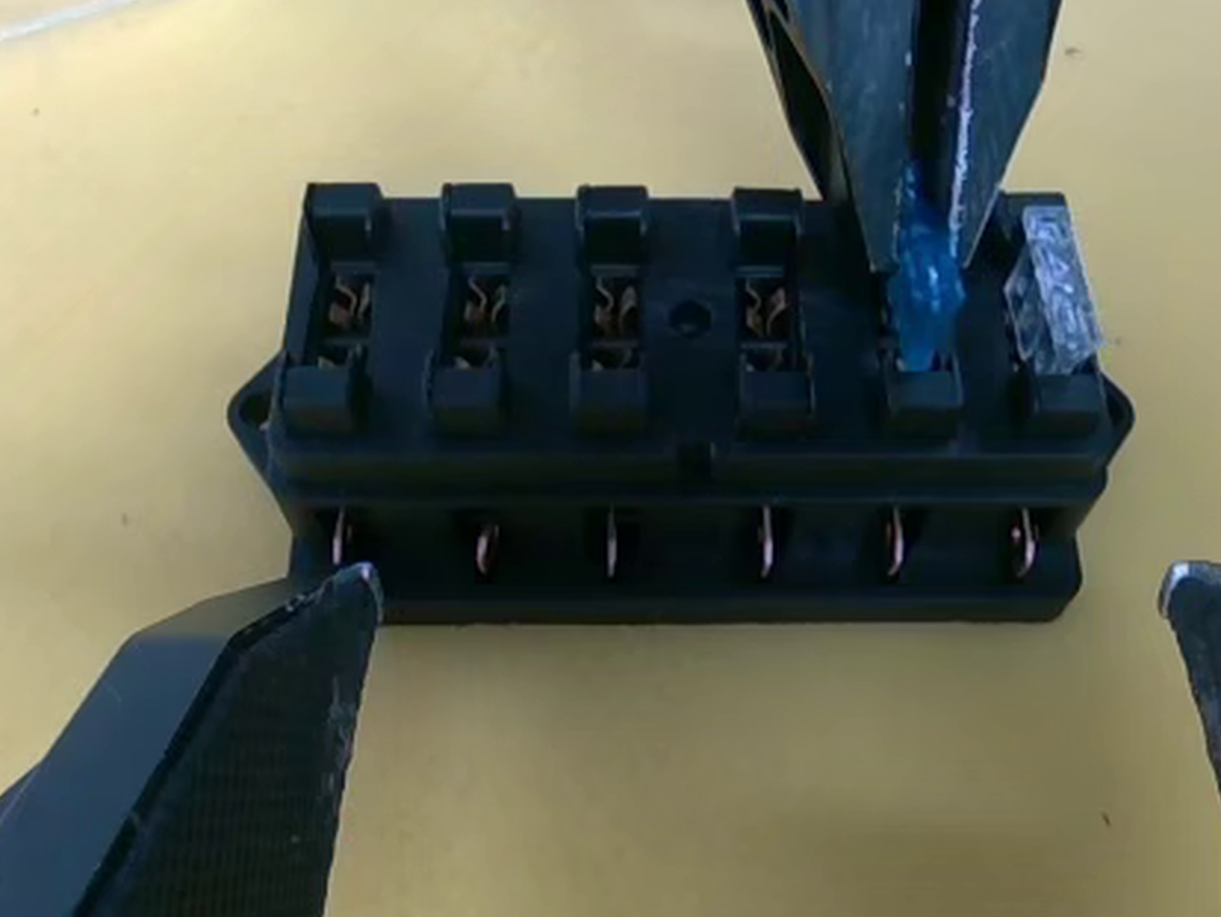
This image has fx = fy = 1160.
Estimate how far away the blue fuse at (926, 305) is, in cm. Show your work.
Physical size ~ 1.6 cm
Edge pixels: (926, 196), (926, 370)
Size in pixels = 370 - 196 = 174 px
Depth = focal length * physical size / size in pixels = 1160 * 1.6 / 174 = 10.7 cm
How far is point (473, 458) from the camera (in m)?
0.115
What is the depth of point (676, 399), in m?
0.117
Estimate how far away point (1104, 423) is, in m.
0.115
